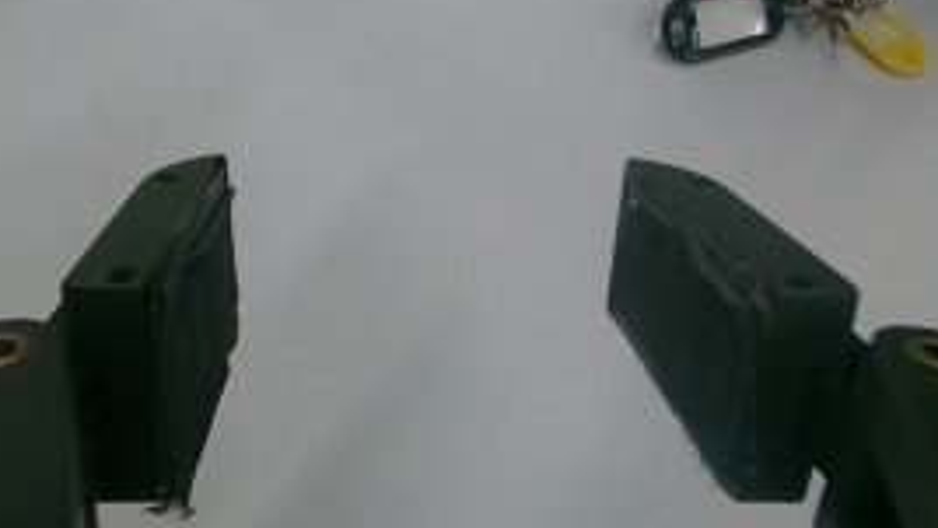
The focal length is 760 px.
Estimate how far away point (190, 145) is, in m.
0.20
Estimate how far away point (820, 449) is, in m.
0.08
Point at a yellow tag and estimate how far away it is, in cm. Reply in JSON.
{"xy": [887, 36], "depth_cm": 24.6}
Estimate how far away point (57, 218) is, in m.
0.18
